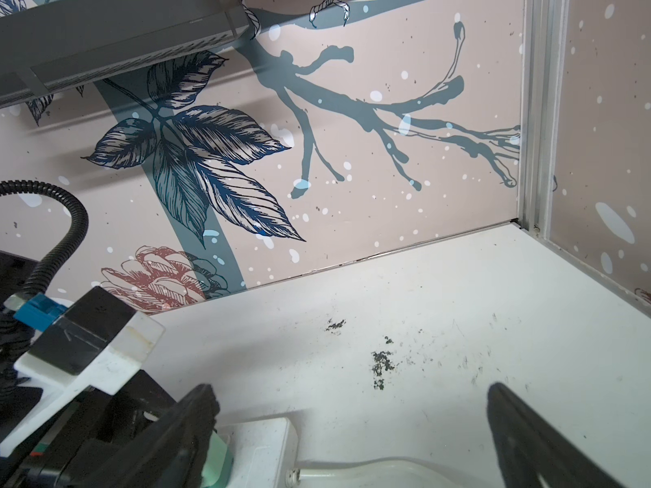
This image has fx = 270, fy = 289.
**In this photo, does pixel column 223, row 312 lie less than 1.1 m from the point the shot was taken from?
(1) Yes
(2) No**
(1) Yes

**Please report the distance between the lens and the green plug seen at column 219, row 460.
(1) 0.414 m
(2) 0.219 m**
(2) 0.219 m

